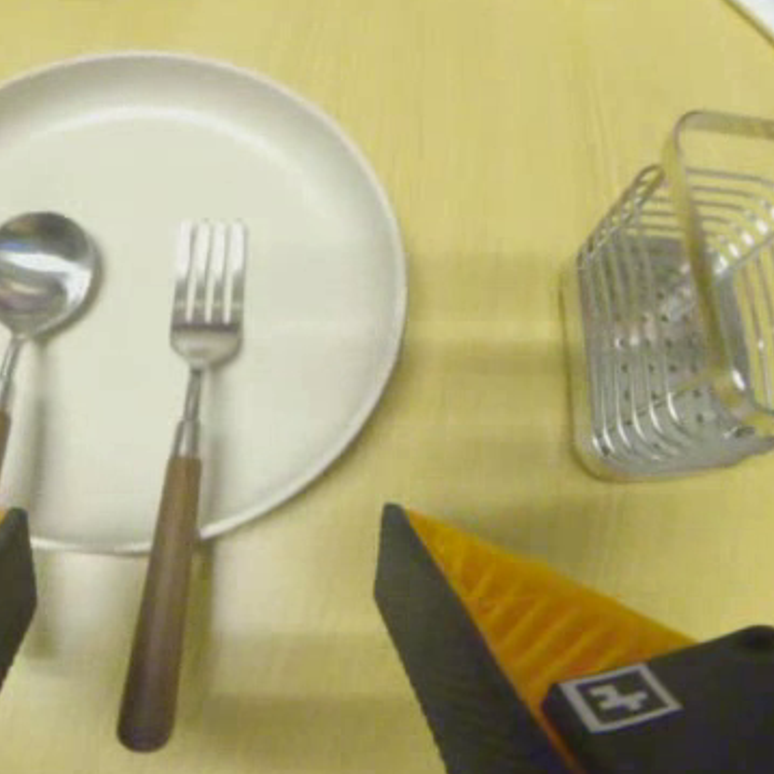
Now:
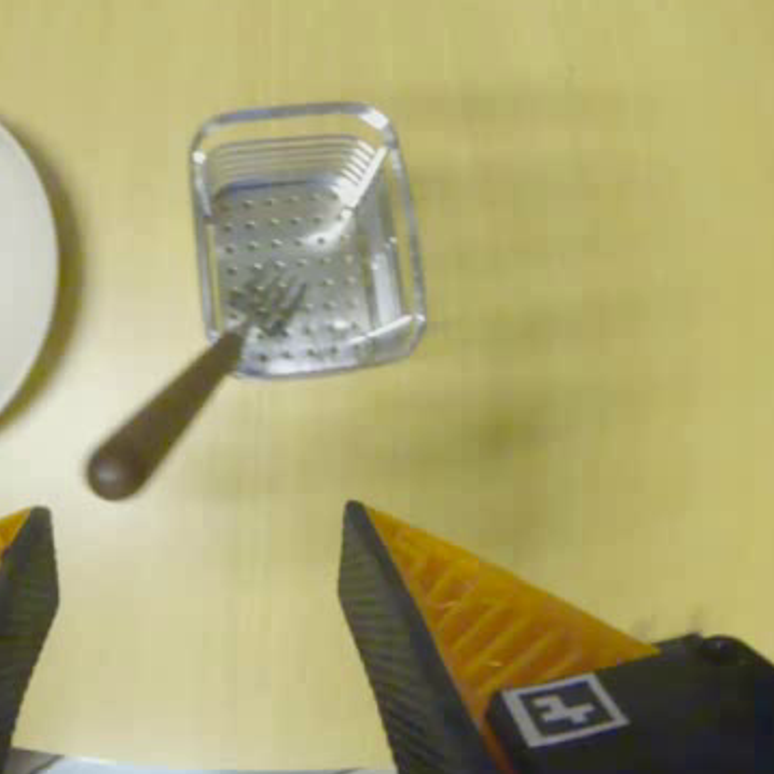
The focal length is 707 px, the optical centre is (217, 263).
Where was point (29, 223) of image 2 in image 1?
[351, 250]
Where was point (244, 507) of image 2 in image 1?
hidden
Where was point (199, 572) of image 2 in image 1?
hidden
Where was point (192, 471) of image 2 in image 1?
hidden
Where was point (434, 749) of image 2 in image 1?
on the gripper
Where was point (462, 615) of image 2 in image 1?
on the gripper
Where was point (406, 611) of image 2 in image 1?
on the gripper
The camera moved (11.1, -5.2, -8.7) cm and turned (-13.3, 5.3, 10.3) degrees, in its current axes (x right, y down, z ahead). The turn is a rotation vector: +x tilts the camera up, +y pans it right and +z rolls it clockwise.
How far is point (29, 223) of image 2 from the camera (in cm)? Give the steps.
Same point in image 1: (351, 250)
Lens distortion: small
Without the rotation = (351, 250) rotated by (13.3, -5.3, -10.3) degrees = (268, 65)
Disparity in x = 268 − 29 = 239 px
Pixels from centre = 268 − 217 = 51 px
Depth = (focal length × move right − pixels from centre × move ahead) / disparity = (707 × 11.1 − 51 × (-8.7)) / 239 = (7847.7 − (-443.7)) / 239 = 8291.4 / 239 = 34.7 cm
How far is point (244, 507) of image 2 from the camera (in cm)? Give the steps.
Same point in image 1: hidden, so can't triangulate
Depth ≈ 31.5 cm
